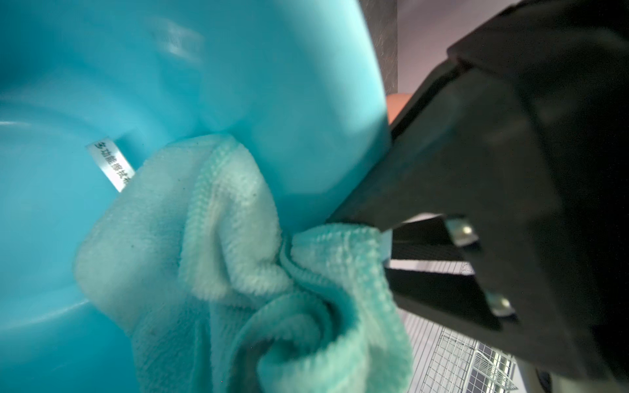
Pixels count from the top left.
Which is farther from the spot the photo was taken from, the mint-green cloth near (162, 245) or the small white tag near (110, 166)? The small white tag
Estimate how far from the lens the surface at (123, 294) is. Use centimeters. 11 cm
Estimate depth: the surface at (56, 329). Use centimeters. 16 cm
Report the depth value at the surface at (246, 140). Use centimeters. 8 cm
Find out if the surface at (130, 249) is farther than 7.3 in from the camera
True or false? False
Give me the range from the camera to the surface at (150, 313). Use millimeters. 105 mm
